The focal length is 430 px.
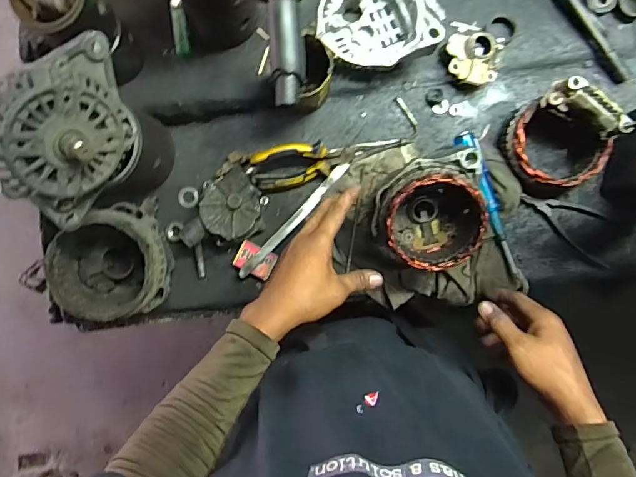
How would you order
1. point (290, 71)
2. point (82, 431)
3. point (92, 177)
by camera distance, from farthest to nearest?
point (82, 431), point (92, 177), point (290, 71)

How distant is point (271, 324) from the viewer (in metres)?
0.43

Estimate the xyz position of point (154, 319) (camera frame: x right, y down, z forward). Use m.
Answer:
(-0.245, 0.119, 0.638)

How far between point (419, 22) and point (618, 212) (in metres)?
0.36

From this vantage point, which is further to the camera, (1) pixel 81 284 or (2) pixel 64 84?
(1) pixel 81 284

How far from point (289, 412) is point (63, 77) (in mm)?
365

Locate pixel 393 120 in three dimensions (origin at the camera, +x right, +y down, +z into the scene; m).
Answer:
(0.104, -0.165, 0.600)

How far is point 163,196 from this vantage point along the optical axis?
24.12 inches

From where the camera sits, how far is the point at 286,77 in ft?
1.18

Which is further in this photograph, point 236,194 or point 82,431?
point 82,431

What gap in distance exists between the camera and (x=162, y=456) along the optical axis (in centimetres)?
38.7

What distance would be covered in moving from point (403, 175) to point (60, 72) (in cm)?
36.8

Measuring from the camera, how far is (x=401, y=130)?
1.966 ft

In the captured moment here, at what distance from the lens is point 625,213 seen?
1.945 ft

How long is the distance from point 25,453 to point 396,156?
5.484ft

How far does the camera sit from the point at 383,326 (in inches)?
23.90

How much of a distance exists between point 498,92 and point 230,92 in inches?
14.64

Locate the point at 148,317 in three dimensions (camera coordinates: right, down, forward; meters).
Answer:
(-0.253, 0.116, 0.637)

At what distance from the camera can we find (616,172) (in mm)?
583

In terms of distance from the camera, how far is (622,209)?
0.59m

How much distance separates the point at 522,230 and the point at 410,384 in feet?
1.03

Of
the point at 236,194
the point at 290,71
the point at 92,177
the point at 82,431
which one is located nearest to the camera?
the point at 290,71

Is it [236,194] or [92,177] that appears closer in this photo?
[92,177]
